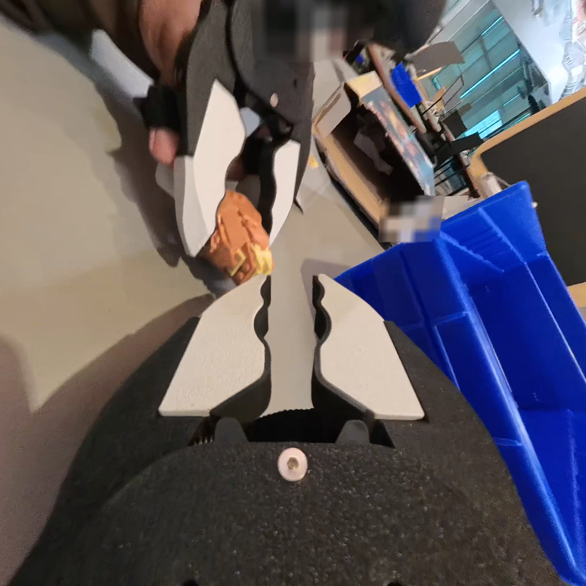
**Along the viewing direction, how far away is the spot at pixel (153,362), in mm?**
75 mm

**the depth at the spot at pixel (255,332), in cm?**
9 cm

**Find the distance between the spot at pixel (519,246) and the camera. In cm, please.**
27 cm

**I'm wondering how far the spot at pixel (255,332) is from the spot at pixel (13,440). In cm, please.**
12 cm

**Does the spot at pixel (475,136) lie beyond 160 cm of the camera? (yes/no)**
yes

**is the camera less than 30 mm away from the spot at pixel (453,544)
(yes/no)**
no

